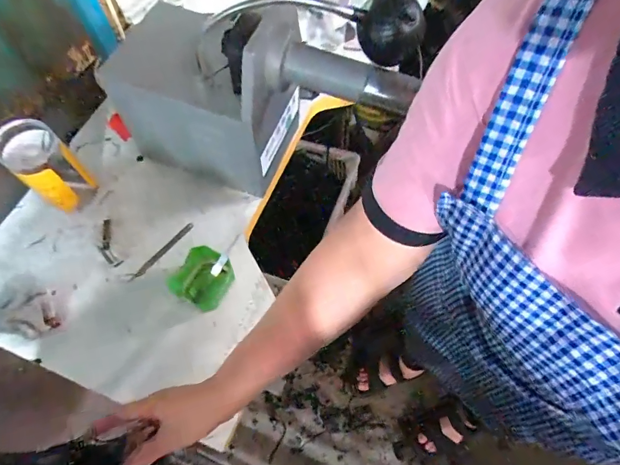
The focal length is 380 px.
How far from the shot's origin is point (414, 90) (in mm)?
514

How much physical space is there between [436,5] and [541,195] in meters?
1.161

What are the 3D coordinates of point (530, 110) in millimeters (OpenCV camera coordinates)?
(127, -70, 219)

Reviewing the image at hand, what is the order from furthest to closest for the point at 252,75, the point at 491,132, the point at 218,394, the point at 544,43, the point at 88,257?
the point at 88,257 → the point at 252,75 → the point at 218,394 → the point at 491,132 → the point at 544,43

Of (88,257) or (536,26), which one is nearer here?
(536,26)

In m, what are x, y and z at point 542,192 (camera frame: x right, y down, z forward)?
(0.142, -0.024, 0.231)

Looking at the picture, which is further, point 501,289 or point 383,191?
point 383,191

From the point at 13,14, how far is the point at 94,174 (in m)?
0.513

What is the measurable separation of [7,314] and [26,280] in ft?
0.278

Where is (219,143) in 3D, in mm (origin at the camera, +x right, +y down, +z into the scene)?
(-159, -158, 670)

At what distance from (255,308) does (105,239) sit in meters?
0.306

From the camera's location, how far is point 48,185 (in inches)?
24.74

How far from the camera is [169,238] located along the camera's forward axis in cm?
69.5

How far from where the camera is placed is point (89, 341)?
62.9 centimetres

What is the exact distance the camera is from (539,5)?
20.7 centimetres

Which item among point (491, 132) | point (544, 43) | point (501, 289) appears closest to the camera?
point (544, 43)

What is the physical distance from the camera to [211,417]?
15.89 inches

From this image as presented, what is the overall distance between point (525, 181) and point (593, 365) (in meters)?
0.128

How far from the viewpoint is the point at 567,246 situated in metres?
0.226

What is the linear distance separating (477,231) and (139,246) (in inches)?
23.48

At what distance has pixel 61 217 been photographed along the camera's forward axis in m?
0.708

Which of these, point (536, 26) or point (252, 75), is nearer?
point (536, 26)

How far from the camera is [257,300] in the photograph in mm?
647
